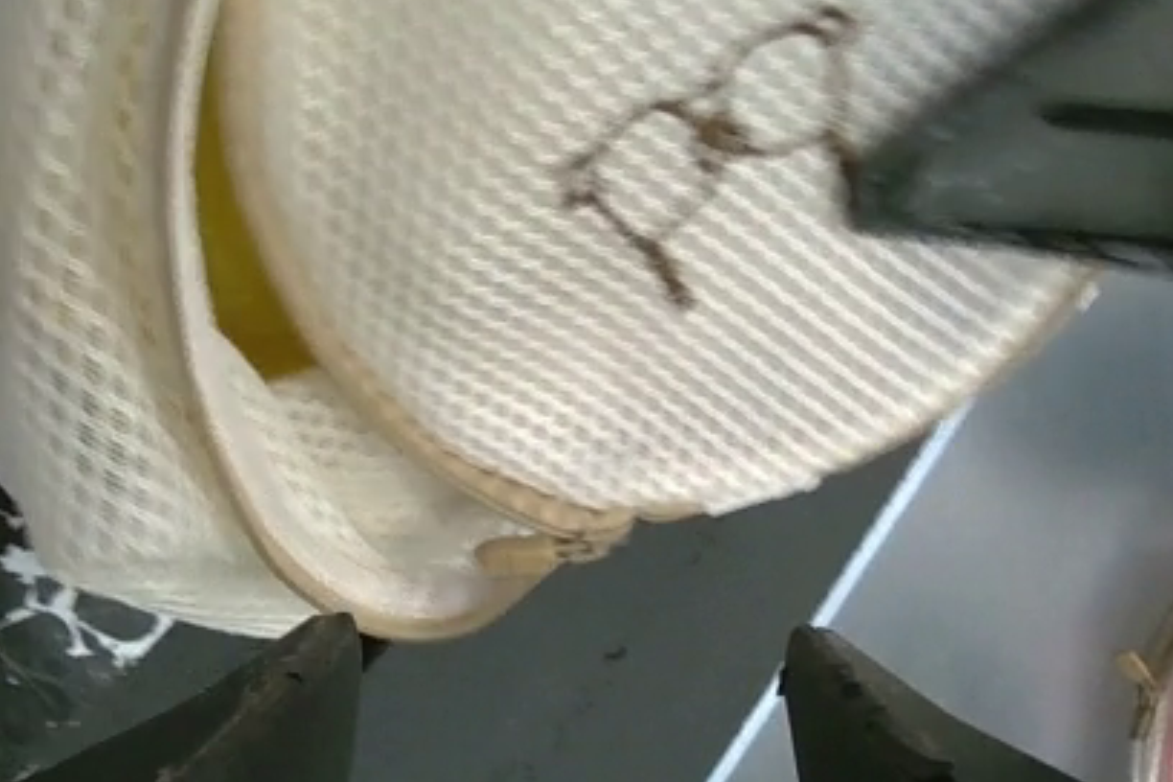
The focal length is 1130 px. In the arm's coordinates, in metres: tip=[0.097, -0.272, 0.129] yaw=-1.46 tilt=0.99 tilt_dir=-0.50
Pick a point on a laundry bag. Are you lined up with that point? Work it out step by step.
Laundry bag: pixel (378, 245)
Spot straight below the gripper: (337, 574)
Gap right in the image ≈ 0.002 m
Gap up in the image ≈ 0.056 m
Image right, in the arm's axes = (cos(yaw), sin(yaw)) = (cos(-1.46), sin(-1.46)) = (0.111, -0.994)
Image up, in the arm's axes = (-sin(yaw), cos(yaw)) = (0.994, 0.111)
Move = gap right × image right + gap up × image up = 0.002 × (0.111, -0.994) + 0.056 × (0.994, 0.111) = (0.056, 0.004) m
Goal = tip + move = (0.097, -0.272) + (0.056, 0.004) = (0.153, -0.268) m
Length of the move = √(0.056² + 0.004²) = 0.056 m
Lined up (within 0.02 m)? 0.056 ≥ 0.02, so no
